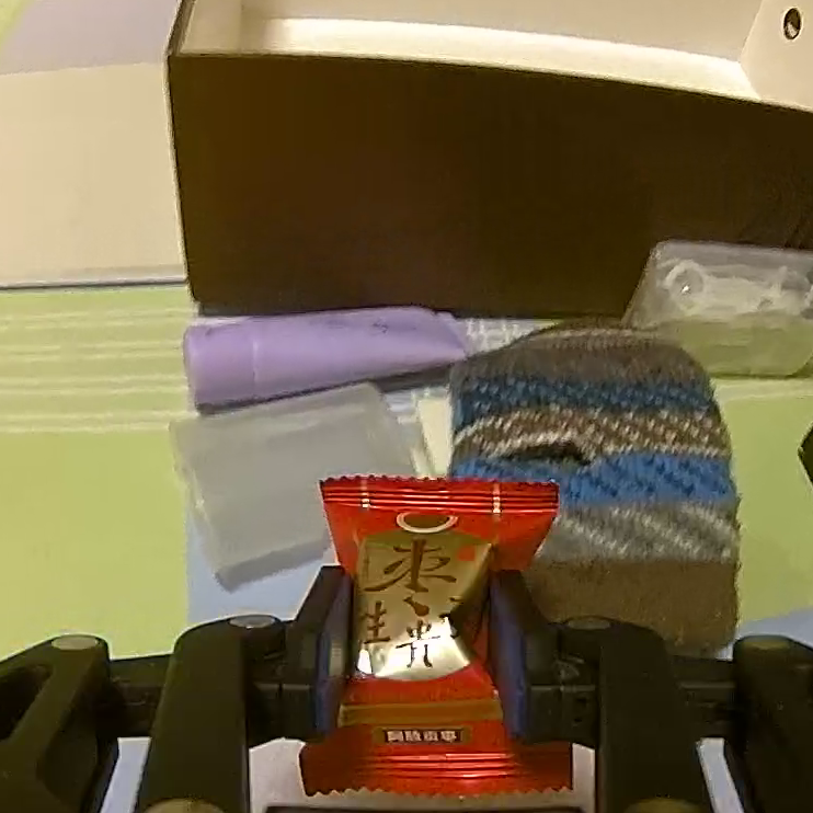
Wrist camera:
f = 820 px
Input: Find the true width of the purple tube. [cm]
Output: 2.8 centimetres.
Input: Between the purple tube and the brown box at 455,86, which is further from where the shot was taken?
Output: The purple tube.
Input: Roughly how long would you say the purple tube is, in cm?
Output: 10.7 centimetres.
